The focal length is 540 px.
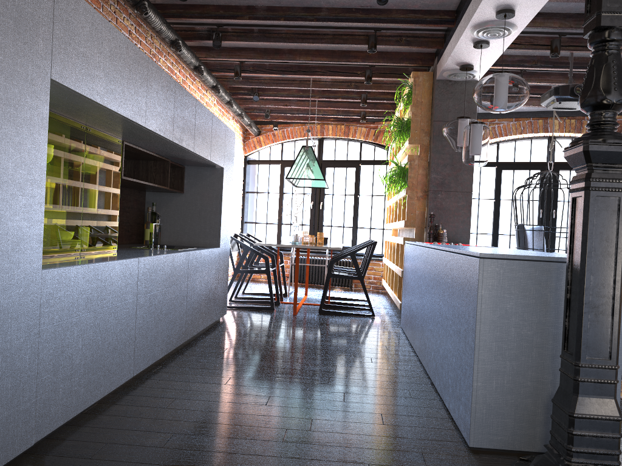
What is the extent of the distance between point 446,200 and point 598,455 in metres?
3.47

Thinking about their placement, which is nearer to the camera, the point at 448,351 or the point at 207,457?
the point at 207,457

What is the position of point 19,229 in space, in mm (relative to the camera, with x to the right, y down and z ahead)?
(-1010, -26, 1865)

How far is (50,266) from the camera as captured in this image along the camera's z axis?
215 centimetres

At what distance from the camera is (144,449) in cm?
213

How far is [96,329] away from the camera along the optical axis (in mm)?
2490

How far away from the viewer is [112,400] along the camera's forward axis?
2.68m

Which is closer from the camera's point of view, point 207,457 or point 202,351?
point 207,457

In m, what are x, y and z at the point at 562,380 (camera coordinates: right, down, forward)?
(0.96, 0.55, 2.05)

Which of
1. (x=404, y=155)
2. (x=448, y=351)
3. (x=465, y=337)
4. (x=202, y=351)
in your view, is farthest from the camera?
(x=404, y=155)

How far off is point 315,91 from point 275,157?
39.0 meters

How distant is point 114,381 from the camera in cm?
272

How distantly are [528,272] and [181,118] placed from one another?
238 centimetres

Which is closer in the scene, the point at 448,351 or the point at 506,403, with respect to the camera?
the point at 506,403

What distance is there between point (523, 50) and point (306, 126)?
4.44 meters

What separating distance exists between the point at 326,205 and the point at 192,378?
42928 mm

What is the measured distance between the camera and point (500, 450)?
90.1 inches

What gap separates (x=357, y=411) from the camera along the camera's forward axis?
2718 mm

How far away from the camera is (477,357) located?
228 cm

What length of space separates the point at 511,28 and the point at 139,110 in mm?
2636

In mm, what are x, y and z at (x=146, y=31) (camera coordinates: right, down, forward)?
(-1435, -1794, 4703)

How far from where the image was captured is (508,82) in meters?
3.41

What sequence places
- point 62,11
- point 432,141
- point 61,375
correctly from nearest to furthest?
point 62,11, point 61,375, point 432,141
